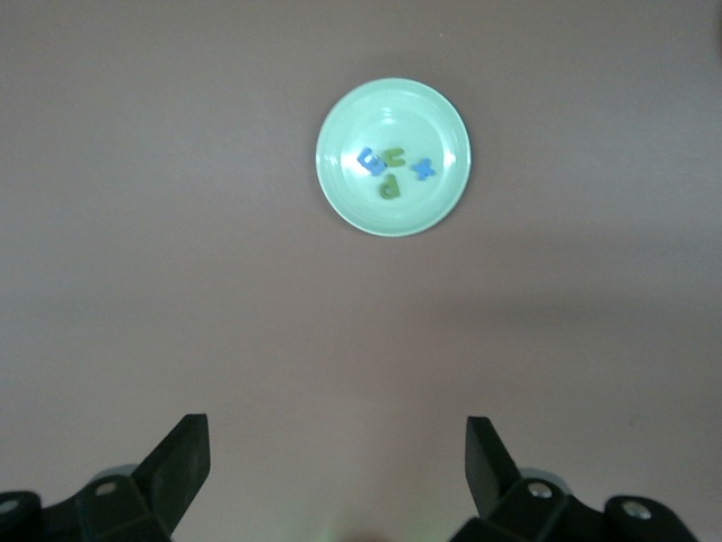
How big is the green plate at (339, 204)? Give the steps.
Actual span ~ 20.1 cm
Edge pixels: (393, 78), (393, 236)
Span in pixels = 236 - 78 = 158 px
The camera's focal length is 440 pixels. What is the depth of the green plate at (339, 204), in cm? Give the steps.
Depth = focal length * actual span / span in pixels = 440 * 20.1 / 158 = 56.0 cm
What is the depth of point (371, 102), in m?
0.573
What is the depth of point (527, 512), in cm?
9.7
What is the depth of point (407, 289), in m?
0.623
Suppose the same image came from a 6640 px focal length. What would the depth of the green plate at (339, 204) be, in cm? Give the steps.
Depth = focal length * actual span / span in pixels = 6640 * 20.1 / 158 = 844.7 cm
